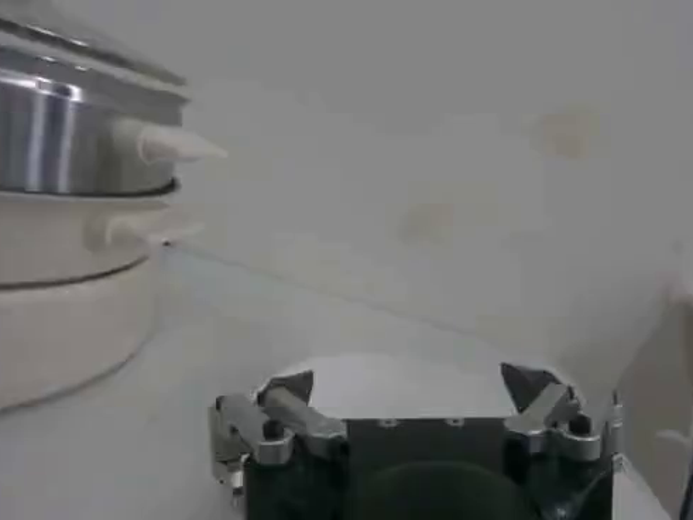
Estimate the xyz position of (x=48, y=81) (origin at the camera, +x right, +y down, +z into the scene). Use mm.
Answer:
(-160, -96, 262)

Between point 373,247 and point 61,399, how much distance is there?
1.384 ft

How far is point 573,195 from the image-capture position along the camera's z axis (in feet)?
1.98

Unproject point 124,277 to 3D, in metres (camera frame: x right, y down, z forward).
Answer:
(-0.162, 0.013, 0.354)

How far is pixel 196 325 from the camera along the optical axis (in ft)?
1.64

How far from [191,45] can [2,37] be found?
0.44 meters

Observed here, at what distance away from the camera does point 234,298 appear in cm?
59.0

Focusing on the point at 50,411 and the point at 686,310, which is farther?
the point at 686,310

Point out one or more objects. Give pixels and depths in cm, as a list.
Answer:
- white plate (359, 400): 41.1 cm

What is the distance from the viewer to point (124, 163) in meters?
0.31

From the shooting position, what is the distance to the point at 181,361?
0.43 metres

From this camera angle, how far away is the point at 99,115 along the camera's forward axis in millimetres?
290

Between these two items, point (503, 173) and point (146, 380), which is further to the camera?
point (503, 173)

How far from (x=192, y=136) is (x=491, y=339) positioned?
19.82 inches

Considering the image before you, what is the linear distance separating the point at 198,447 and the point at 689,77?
0.69 metres

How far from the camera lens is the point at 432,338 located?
61.7cm

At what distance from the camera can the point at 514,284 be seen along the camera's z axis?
2.121 ft

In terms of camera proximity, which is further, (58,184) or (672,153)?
(672,153)
